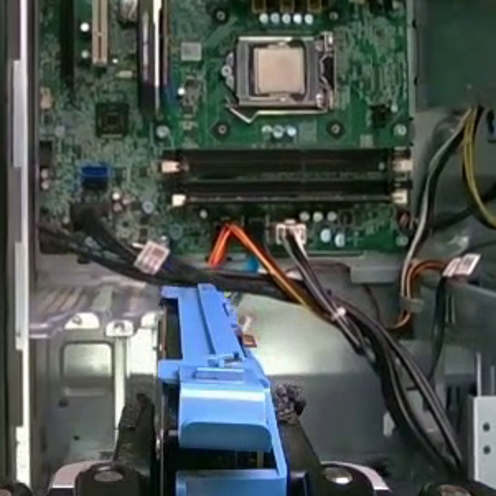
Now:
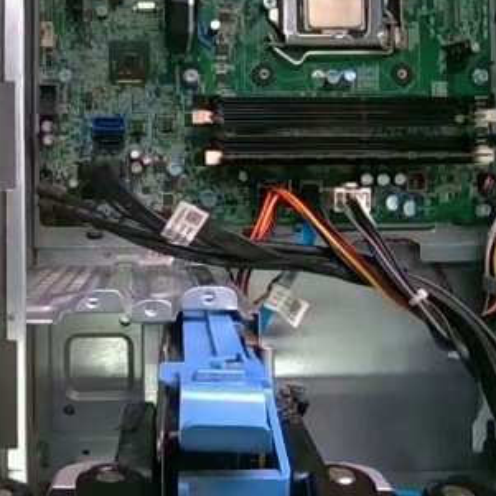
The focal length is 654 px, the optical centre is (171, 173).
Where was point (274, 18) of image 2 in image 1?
[230, 84]
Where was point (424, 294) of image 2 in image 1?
[342, 311]
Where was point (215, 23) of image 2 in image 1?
[181, 89]
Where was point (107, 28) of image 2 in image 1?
[94, 92]
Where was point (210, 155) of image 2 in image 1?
[176, 198]
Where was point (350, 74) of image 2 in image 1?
[292, 130]
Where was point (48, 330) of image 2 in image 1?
[46, 341]
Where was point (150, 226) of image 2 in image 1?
[125, 258]
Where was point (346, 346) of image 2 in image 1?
[286, 352]
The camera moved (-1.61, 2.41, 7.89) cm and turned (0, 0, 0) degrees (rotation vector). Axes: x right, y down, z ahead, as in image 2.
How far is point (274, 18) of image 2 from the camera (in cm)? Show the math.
Same point in image 1: (230, 84)
Lens distortion: small
Without the rotation = (230, 84) rotated by (0, 0, 0) degrees = (230, 84)
Parallax in y = 84 - 18 = 66 px
Pixels from centre = 84 - 173 = -89 px
Depth = (focal length * move down - pixels from centre * move ahead) / parallax = (654 * 2.41 - (-89) * 7.89) / 66 = (1576.14 - (-702.21)) / 66 = 2278.35 / 66 = 34.5 cm
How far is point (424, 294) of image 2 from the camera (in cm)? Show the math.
Same point in image 1: (342, 311)
Lens distortion: small
Without the rotation = (342, 311) rotated by (0, 0, 0) degrees = (342, 311)
Parallax in x = 342 - 424 = -82 px
Pixels from centre = 342 - 171 = 171 px
Depth = (focal length * move right - pixels from centre * move ahead) / parallax = (654 * (-1.61) - 171 * 7.89) / (-82) = (-1052.94 - 1349.19) / (-82) = -2402.13 / (-82) = 29.3 cm
